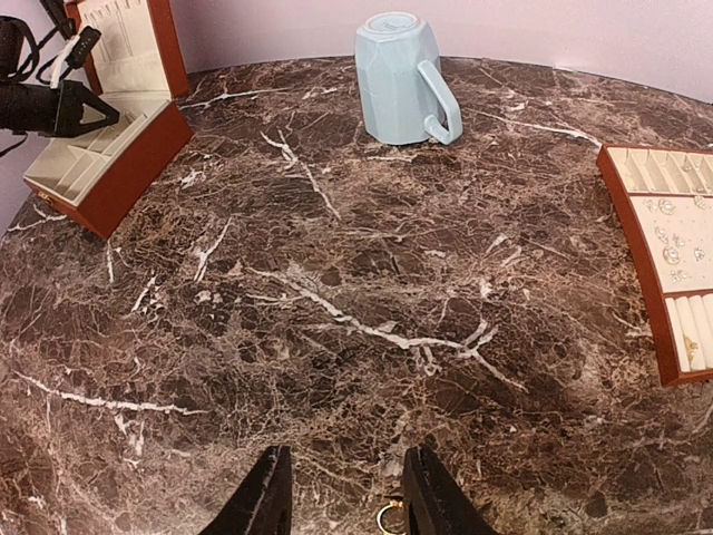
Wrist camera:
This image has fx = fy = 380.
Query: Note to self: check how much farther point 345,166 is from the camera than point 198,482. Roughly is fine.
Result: 124 mm
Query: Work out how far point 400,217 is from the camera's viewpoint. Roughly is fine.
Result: 307 mm
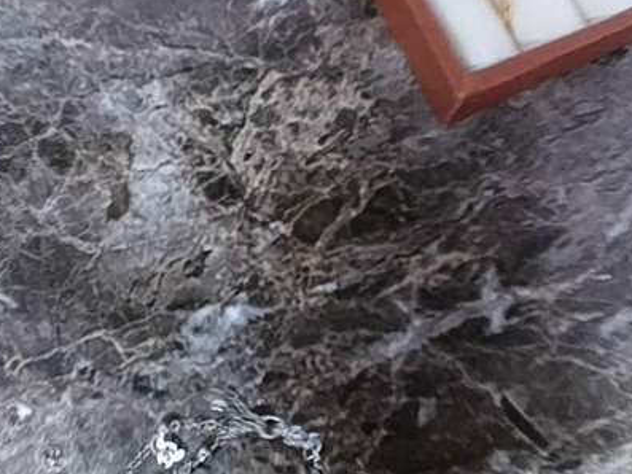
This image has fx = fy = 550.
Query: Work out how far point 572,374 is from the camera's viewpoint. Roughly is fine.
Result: 104 mm
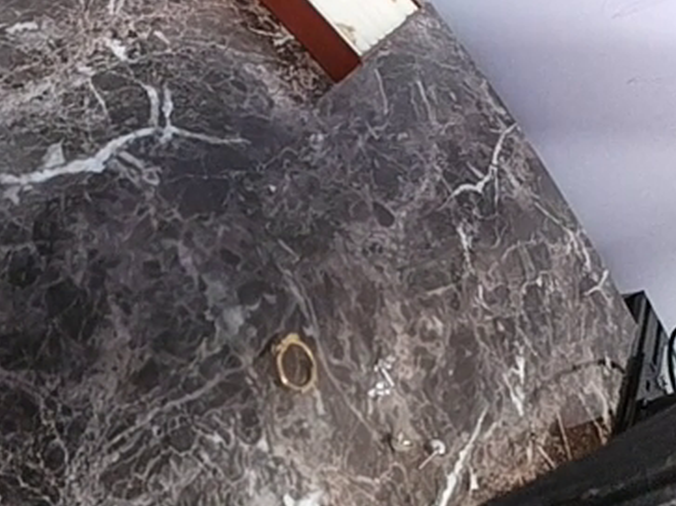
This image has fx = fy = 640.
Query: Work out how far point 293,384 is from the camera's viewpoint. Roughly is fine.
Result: 260 mm
